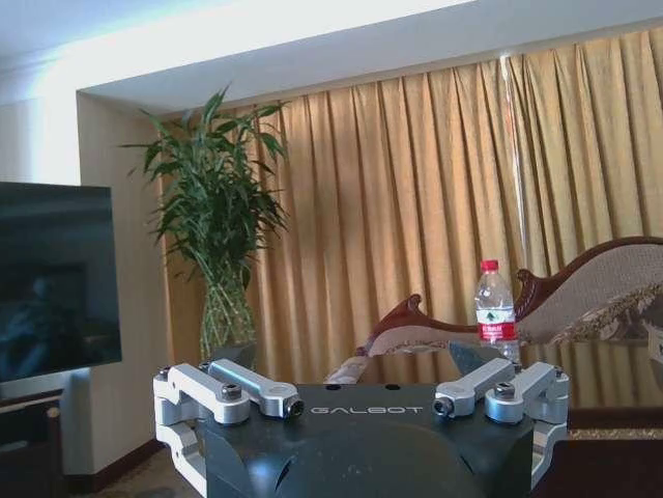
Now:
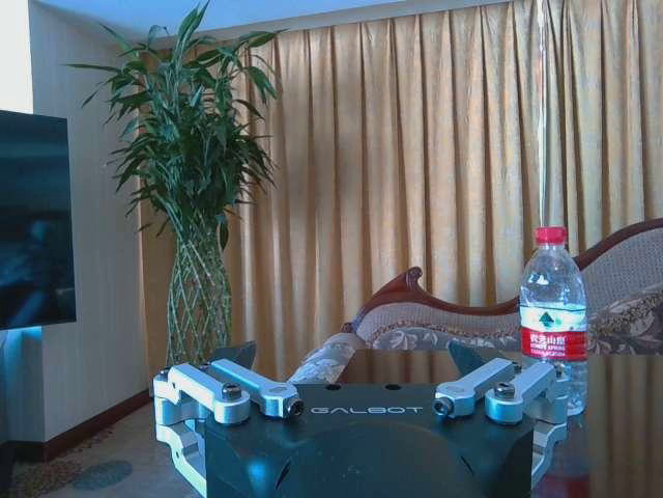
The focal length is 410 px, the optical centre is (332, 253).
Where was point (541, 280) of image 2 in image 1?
[483, 292]
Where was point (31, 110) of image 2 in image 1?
[79, 183]
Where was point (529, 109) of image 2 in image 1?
[503, 151]
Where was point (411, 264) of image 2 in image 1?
[412, 291]
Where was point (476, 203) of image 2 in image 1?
[464, 235]
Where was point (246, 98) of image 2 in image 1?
[259, 158]
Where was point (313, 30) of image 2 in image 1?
[311, 95]
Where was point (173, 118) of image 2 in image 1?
[201, 181]
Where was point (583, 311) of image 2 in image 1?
[509, 309]
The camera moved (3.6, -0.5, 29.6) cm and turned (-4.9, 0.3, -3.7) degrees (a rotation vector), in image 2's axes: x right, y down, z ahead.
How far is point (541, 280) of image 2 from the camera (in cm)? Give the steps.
In image 1: (483, 292)
Lens distortion: small
Corrected for the turn = (483, 292) rotated by (4.9, -0.3, 3.7) degrees = (478, 266)
Disparity in x = 478 - 541 = -63 px
Pixels from centre = 478 - 332 = 146 px
Depth = (focal length * move right - pixels from centre * move ahead) / disparity = (410 * 3.6 - 146 * 29.6) / (-63) = (1476 - 4321.6) / (-63) = -2845.6 / (-63) = 45.2 cm
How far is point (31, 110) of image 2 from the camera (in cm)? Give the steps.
In image 1: (79, 183)
Lens distortion: small
Corrected for the turn = (79, 183) rotated by (4.9, -0.3, 3.7) degrees = (77, 129)
Disparity in x = 77 - 31 = 46 px
Pixels from centre = 77 - 332 = -255 px
Depth = (focal length * move right - pixels from centre * move ahead) / disparity = (410 * 3.6 - (-255) * 29.6) / 46 = (1476 - (-7548)) / 46 = 9024 / 46 = 196.2 cm
